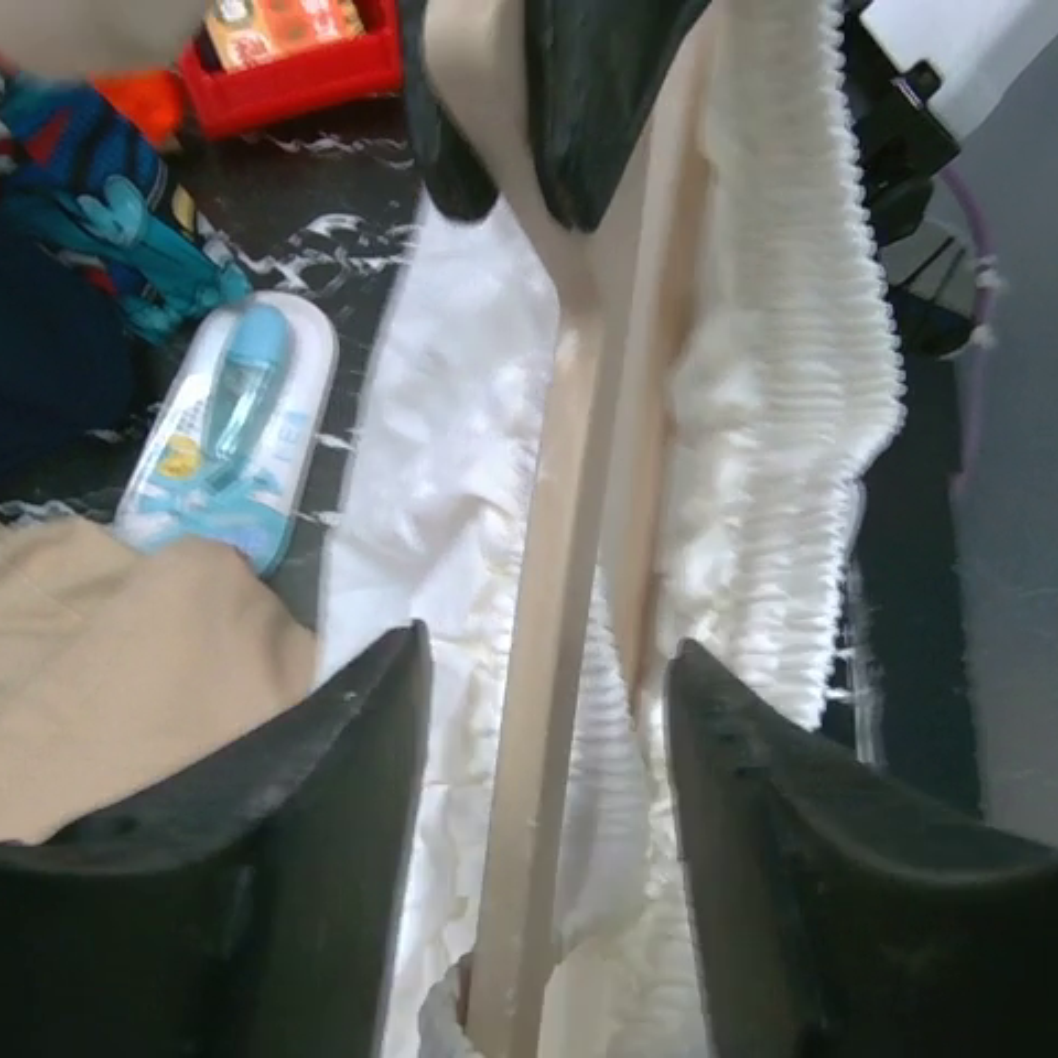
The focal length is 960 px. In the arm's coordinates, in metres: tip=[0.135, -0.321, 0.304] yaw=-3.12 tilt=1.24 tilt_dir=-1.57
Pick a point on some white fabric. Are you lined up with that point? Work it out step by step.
White fabric: at (787, 380)
Where the gripper would land if lowered straight down: (538, 651)
Offset right in the picture ~ 0.045 m
Offset up in the picture ~ 0.052 m
Picture right, in the arm's axes = (cos(yaw), sin(yaw)) = (cos(-3.12), sin(-3.12)) = (-1.000, -0.022)
Picture up, in the arm's axes = (-sin(yaw), cos(yaw)) = (0.022, -1.000)
Move = offset right * picture right + offset up * picture up = 0.045 * (-1.000, -0.022) + 0.052 * (0.022, -1.000) = (-0.044, -0.053) m
New position = tip + move = (0.135, -0.321) + (-0.044, -0.053) = (0.091, -0.374) m
Length of the move = sqrt((-0.044)**2 + (-0.053)**2) = 0.069 m
Lined up (within 0.02 m)? 0.069 >= 0.02, so no
